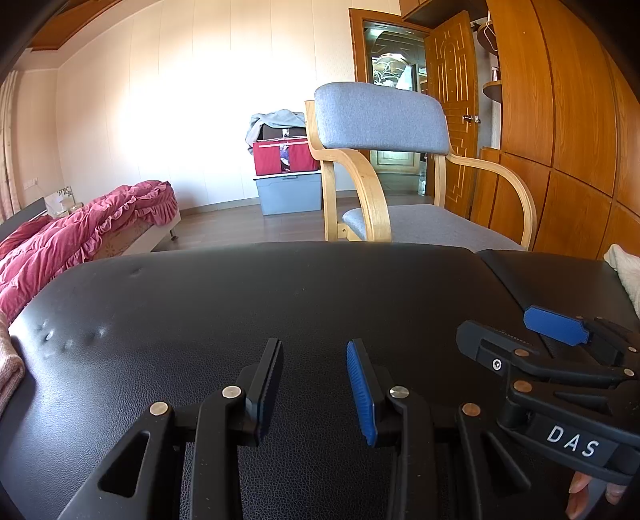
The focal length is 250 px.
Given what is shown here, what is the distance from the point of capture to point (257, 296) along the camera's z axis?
0.788 feet

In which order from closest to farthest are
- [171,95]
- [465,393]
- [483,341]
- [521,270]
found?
[483,341] < [465,393] < [521,270] < [171,95]

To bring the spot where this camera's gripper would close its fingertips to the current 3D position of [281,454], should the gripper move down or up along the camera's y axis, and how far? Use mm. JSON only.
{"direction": "down", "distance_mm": 68}

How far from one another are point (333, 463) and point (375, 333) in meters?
0.108

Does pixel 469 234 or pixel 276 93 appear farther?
pixel 276 93

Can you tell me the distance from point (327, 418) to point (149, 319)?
209 mm

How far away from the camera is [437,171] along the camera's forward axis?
726 mm

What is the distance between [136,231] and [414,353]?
1.464m

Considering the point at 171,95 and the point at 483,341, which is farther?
the point at 171,95

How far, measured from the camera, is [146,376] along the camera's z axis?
15.9cm

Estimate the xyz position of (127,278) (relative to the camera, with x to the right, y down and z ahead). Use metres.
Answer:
(-0.283, -0.002, 0.293)

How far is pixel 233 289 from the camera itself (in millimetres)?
253

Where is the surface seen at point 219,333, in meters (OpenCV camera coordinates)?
(-0.083, 0.046, 0.200)

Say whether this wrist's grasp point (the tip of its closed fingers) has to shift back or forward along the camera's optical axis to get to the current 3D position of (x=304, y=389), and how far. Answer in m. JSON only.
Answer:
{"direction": "forward", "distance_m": 0.023}

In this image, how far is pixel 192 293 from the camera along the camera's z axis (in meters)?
0.252

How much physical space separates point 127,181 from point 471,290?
2895mm

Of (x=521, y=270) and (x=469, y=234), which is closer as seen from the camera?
(x=521, y=270)

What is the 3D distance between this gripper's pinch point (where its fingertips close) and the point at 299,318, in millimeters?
82

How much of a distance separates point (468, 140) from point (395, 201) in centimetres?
97.4

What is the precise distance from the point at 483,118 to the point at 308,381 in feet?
7.210

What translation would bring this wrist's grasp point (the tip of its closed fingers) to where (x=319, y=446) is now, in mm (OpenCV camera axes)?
(3, 63, -11)

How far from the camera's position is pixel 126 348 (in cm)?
18.5

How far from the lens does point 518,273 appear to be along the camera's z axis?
240 mm

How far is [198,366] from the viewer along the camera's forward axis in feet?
0.557

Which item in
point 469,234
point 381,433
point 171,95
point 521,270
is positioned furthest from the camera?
point 171,95

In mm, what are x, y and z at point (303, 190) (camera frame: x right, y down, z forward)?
(-89, -715, 1876)

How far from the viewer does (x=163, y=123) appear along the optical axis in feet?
5.440
